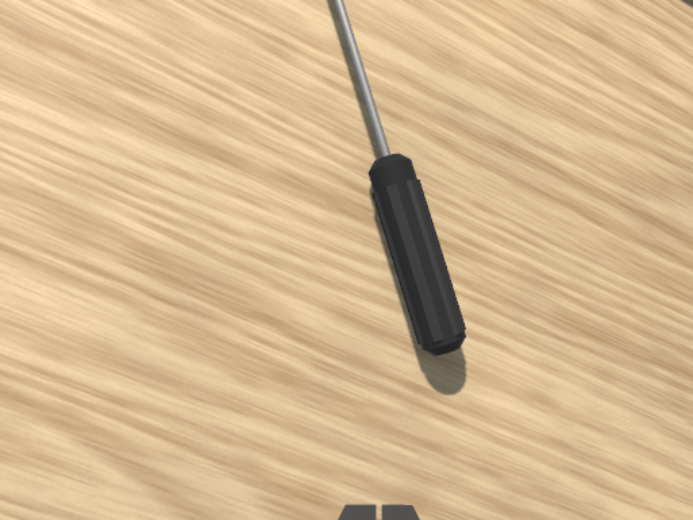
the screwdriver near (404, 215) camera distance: 9.5 in
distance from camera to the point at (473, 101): 10.7 in
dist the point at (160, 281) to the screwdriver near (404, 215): 3.1 in
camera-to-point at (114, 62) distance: 9.3 in
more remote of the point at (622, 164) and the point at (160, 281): The point at (622, 164)
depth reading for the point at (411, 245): 9.5 in
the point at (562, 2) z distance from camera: 11.4 in
